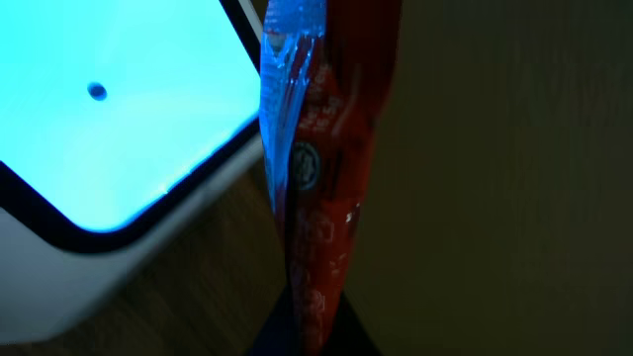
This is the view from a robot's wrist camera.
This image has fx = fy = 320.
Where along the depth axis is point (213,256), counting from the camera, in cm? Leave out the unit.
20.4

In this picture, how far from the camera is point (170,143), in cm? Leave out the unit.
10.3

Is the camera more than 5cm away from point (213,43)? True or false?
true

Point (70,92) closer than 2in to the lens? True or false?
false

